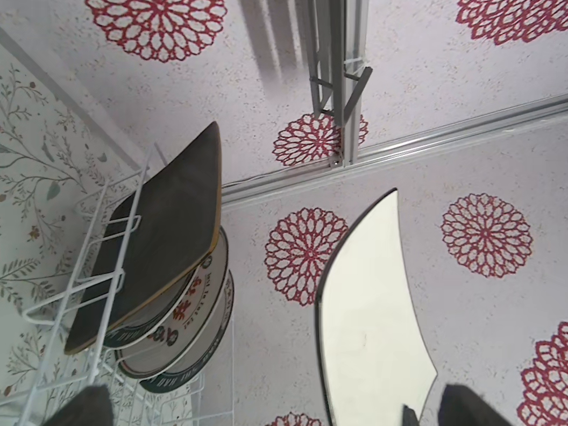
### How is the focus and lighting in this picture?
The scene is evenly lit and mostly clear, though the dark shapes at the bottom edge are blurry.

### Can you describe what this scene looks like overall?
A white wire rack on the left holds a dark flat board and several round dishes, next to a surface with a leafy pattern. Beside it is a pale surface decorated with red lacy flower-like medallions and crossed by a metal rail. A cream-coloured, curved, blade-like shape with a dark edge stands out near the middle.

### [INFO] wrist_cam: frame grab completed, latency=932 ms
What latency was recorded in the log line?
The log line recorded a latency of 932 ms.

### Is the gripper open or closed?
The gripper appears to be open, with its two dark tips apart at the bottom of the view.

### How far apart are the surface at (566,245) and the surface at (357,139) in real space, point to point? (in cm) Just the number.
46.5

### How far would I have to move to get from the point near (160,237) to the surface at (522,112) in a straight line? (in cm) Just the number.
83.4

